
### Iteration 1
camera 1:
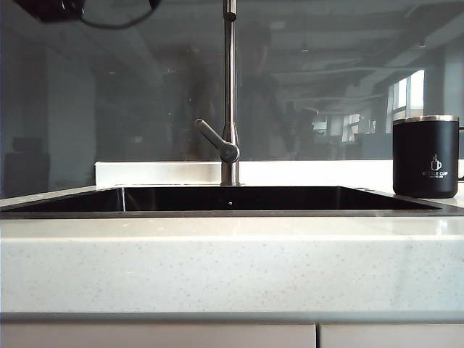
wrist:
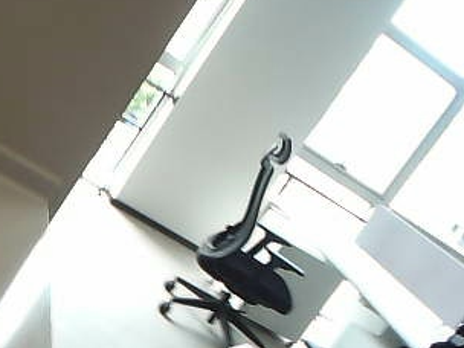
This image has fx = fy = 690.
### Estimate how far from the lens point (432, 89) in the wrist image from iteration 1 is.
Approximately 444 centimeters


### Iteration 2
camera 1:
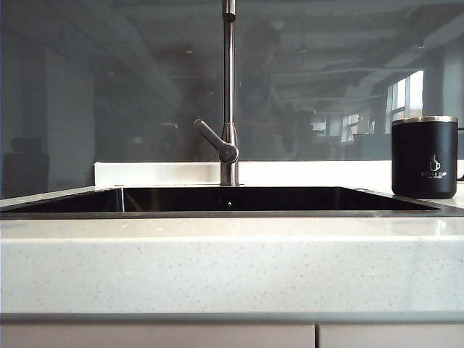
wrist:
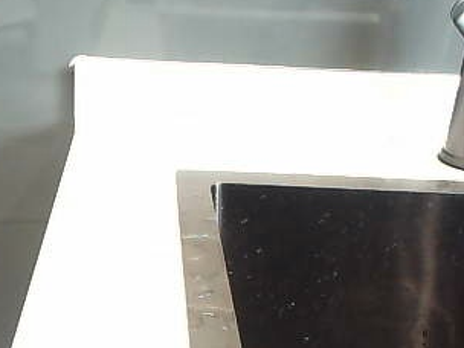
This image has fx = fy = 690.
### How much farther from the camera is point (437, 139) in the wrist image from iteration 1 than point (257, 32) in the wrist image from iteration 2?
392 centimeters

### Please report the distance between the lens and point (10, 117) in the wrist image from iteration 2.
Approximately 61 centimeters

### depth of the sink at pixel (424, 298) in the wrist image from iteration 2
Approximately 55 centimeters

